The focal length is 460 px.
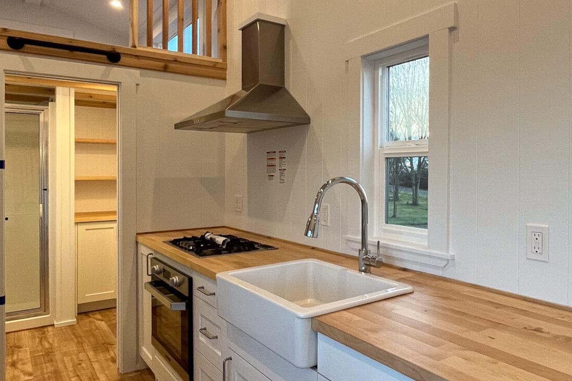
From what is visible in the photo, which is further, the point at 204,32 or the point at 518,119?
the point at 204,32

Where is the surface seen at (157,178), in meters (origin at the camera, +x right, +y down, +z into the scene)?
(-0.86, -0.08, 3.11)

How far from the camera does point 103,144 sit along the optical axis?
4449 millimetres

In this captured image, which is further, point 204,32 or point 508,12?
point 204,32

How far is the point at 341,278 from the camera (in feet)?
6.10

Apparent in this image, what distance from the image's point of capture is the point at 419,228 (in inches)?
76.1

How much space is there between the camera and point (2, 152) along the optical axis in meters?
2.61

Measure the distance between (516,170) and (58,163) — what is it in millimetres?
3455

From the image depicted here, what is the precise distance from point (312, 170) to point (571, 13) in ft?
4.56

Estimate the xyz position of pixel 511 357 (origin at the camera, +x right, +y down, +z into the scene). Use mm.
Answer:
(493, 365, 957)

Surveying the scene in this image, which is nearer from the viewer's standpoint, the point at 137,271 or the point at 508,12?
the point at 508,12

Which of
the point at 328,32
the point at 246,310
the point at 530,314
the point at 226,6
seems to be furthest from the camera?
the point at 226,6

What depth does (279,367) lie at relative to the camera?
1416mm

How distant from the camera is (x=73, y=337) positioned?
3.59 meters

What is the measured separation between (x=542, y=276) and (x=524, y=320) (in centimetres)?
24

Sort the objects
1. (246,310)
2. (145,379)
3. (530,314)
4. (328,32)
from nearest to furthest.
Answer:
(530,314), (246,310), (328,32), (145,379)

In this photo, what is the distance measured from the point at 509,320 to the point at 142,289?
7.47ft

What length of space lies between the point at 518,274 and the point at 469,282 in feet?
0.64

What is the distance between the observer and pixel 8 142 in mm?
3815

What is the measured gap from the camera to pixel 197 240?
2.55 metres

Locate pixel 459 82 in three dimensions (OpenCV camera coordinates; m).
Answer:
(0.63, -0.39, 1.65)

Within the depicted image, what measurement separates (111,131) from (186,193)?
6.03 feet

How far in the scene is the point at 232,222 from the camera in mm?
3288
